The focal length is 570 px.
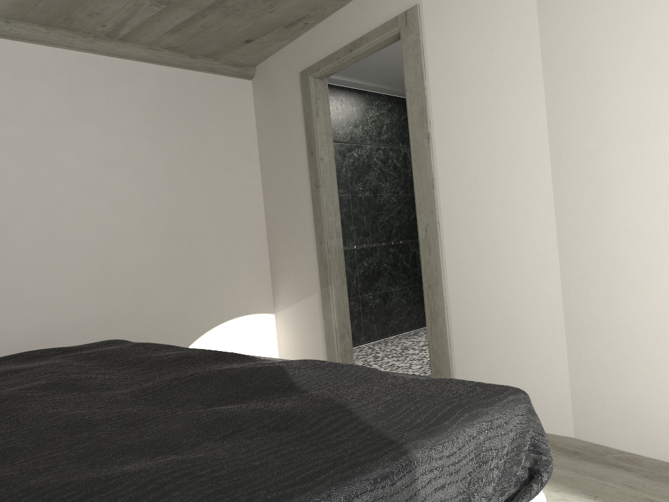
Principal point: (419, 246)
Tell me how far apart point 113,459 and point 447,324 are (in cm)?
256

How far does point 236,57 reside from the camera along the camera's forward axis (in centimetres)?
491

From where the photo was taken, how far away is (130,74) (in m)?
4.44

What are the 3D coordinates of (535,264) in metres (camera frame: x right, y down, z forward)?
(0.62, 0.09, 3.06)

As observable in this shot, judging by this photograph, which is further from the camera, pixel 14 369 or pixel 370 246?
pixel 370 246

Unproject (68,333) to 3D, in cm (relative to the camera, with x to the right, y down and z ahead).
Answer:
(-247, 61, 402)

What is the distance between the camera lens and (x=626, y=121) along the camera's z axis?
8.58 ft

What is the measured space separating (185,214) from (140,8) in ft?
5.32

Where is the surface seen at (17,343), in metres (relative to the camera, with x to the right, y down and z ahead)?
(-2.67, 0.64, 3.78)

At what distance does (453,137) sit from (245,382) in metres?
2.18

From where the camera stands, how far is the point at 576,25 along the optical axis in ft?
9.09

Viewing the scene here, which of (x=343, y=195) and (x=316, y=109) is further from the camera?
(x=343, y=195)

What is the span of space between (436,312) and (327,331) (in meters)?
1.36

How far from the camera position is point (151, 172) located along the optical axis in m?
4.52

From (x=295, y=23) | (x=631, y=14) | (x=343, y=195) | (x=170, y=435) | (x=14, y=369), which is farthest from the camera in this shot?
(x=343, y=195)

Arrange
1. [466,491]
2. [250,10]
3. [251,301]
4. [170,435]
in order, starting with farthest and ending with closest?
[251,301], [250,10], [170,435], [466,491]

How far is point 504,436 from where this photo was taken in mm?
1138

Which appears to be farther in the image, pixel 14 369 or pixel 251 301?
pixel 251 301

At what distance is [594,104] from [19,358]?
8.94 feet

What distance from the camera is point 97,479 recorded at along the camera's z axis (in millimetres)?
889

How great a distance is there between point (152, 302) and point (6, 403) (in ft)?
10.5

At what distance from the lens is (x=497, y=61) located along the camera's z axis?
311 cm

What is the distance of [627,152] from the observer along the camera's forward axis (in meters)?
2.62
